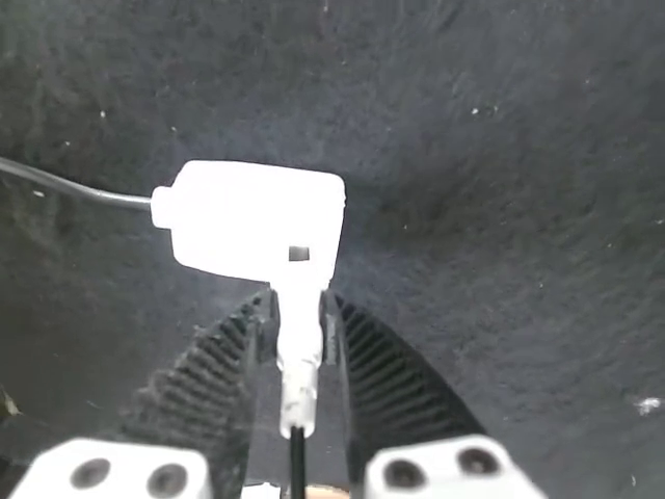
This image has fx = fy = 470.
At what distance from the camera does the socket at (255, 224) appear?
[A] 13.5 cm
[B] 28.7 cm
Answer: [A]
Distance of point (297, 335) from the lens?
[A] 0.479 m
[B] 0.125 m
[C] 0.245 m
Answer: [B]
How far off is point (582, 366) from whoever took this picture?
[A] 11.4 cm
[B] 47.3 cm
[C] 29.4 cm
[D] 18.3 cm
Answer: [D]
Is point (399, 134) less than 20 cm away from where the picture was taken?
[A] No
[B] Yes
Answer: [B]
